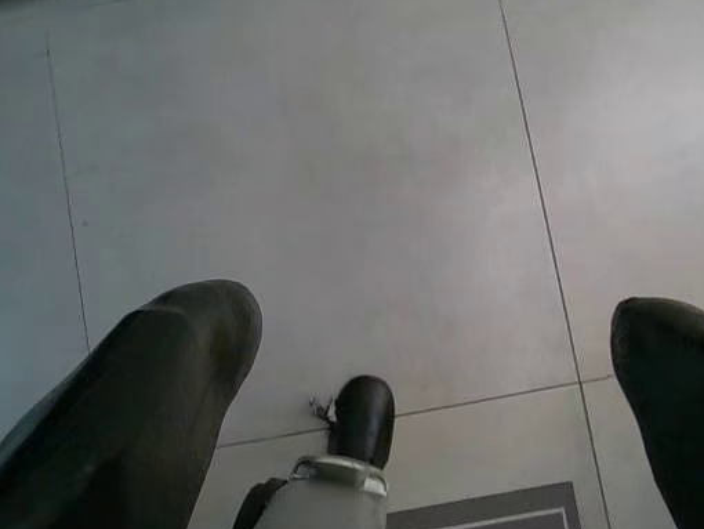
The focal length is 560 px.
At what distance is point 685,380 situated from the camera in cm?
7.6

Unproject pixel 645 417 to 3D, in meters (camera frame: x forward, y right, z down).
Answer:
(0.089, 0.048, 0.025)

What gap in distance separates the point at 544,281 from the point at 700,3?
38.0 cm

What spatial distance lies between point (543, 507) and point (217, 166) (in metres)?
0.539

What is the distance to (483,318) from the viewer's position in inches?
25.01

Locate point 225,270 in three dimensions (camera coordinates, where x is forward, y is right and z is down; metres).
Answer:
(0.671, -0.148, 0.007)

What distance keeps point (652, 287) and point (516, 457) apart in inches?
9.72

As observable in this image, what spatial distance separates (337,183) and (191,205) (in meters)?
0.176

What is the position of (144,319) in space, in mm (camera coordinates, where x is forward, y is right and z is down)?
(76, -28, 7)

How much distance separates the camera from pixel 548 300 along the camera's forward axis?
0.629 meters

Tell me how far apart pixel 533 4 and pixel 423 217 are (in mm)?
288

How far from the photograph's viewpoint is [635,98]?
0.634 metres

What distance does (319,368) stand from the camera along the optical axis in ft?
2.145

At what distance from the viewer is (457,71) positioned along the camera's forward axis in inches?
25.84

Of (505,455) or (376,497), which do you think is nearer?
(376,497)

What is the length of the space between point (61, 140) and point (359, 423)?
0.493 meters

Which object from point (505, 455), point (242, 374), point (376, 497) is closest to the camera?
point (242, 374)

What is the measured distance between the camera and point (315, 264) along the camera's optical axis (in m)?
0.660

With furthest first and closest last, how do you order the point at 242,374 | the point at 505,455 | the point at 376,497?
1. the point at 505,455
2. the point at 376,497
3. the point at 242,374

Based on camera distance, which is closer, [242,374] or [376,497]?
[242,374]

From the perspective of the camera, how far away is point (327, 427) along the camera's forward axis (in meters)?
0.650

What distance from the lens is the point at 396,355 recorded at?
0.644 m

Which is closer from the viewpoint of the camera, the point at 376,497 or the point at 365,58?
the point at 376,497
